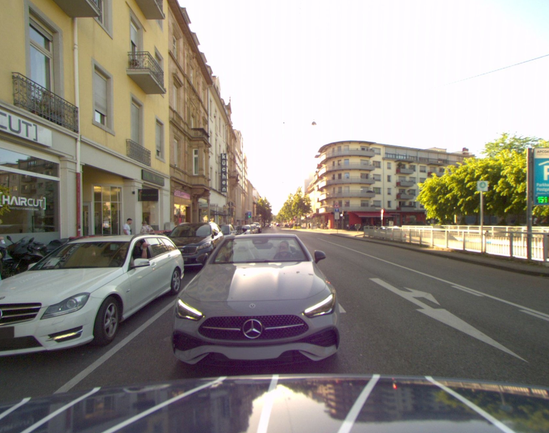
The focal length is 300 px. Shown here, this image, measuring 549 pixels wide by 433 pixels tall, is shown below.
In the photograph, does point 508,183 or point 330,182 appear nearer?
point 508,183

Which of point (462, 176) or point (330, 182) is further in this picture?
point (330, 182)

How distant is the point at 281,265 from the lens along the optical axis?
521 cm

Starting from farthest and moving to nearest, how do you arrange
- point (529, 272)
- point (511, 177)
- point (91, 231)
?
point (511, 177), point (91, 231), point (529, 272)

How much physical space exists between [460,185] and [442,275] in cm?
2472

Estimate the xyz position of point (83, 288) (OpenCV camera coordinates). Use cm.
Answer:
(-259, 99, 403)

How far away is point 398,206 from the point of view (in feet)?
216

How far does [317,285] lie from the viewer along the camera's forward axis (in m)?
3.81

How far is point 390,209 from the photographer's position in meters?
63.4

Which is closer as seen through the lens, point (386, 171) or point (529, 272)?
point (529, 272)

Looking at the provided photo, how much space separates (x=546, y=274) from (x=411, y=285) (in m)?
4.83

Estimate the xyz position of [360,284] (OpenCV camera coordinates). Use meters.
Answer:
(2.28, 1.81, 7.81)

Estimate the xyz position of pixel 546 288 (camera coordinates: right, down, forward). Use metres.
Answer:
(7.00, 1.86, 7.55)

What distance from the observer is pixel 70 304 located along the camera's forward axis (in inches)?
141

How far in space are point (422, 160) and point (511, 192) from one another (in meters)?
48.2

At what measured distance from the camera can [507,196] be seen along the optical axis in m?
26.8

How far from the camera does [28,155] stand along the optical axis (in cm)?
852

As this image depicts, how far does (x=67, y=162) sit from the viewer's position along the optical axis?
32.1 feet

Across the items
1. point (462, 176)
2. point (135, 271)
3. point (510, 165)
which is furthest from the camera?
point (462, 176)

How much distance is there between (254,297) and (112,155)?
11.6 meters

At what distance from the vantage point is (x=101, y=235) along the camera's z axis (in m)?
13.5

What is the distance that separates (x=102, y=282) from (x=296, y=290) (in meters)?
2.85

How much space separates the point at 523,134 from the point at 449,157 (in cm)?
2903
